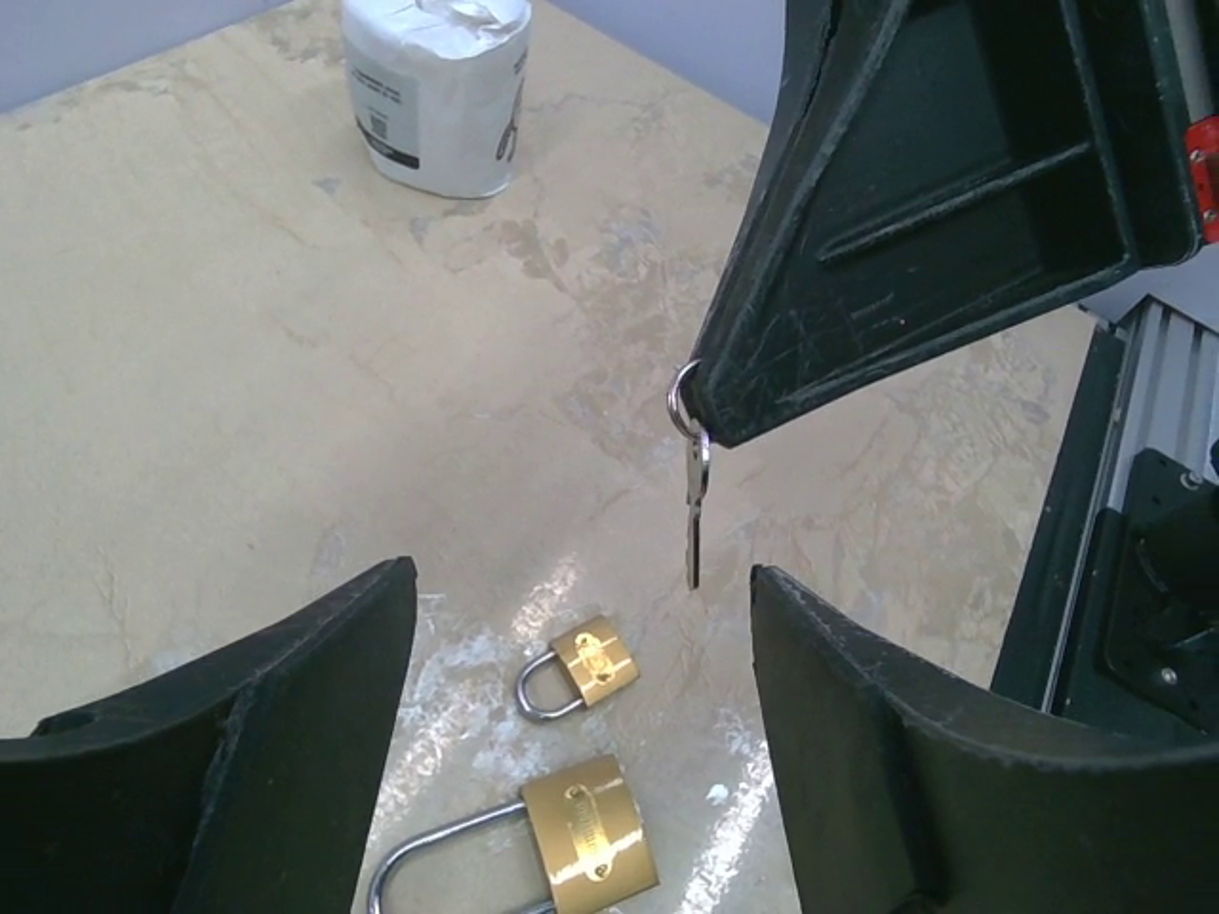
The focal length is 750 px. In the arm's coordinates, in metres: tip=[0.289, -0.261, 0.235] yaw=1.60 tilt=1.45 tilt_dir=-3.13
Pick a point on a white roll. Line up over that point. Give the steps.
White roll: pixel (433, 65)
Where the gripper would land: (509, 799)
Gap right in the picture: about -0.084 m
Gap up in the picture: about 0.380 m
Picture right, in the arm's axes = (cos(yaw), sin(yaw)) = (cos(1.60), sin(1.60)) = (-0.029, 1.000)
Picture up, in the arm's axes = (-sin(yaw), cos(yaw)) = (-1.000, -0.029)
Move = gap right * picture right + gap up * picture up = -0.084 * (-0.029, 1.000) + 0.380 * (-1.000, -0.029) = (-0.378, -0.095) m
Target = tip + move = (0.289, -0.261) + (-0.378, -0.095) = (-0.089, -0.356) m
Length of the move = sqrt((-0.378)^2 + (-0.095)^2) = 0.390 m
Lined up before the move (within 0.02 m)? 0.390 >= 0.02, so no
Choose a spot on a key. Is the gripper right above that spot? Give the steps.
Key: pixel (696, 446)
Where the gripper would land: (509, 799)
Gap right in the picture: about 0.016 m
Gap up in the picture: about 0.015 m
Picture right, in the arm's axes = (cos(yaw), sin(yaw)) = (cos(1.60), sin(1.60)) = (-0.029, 1.000)
Picture up, in the arm's axes = (-sin(yaw), cos(yaw)) = (-1.000, -0.029)
Move = gap right * picture right + gap up * picture up = 0.016 * (-0.029, 1.000) + 0.015 * (-1.000, -0.029) = (-0.015, 0.016) m
Target = tip + move = (0.289, -0.261) + (-0.015, 0.016) = (0.274, -0.245) m
Length of the move = sqrt((-0.015)^2 + 0.016^2) = 0.022 m
Lined up (within 0.02 m)? 0.022 >= 0.02, so no
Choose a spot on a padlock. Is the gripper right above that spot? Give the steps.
Padlock: pixel (595, 657)
Where the gripper would land: (509, 799)
Gap right in the picture: about 0.036 m
Gap up in the picture: about 0.063 m
Picture right, in the arm's axes = (cos(yaw), sin(yaw)) = (cos(1.60), sin(1.60)) = (-0.029, 1.000)
Picture up, in the arm's axes = (-sin(yaw), cos(yaw)) = (-1.000, -0.029)
Move = gap right * picture right + gap up * picture up = 0.036 * (-0.029, 1.000) + 0.063 * (-1.000, -0.029) = (-0.064, 0.034) m
Target = tip + move = (0.289, -0.261) + (-0.064, 0.034) = (0.225, -0.227) m
Length of the move = sqrt((-0.064)^2 + 0.034^2) = 0.072 m
Lined up (within 0.02 m)? 0.072 >= 0.02, so no
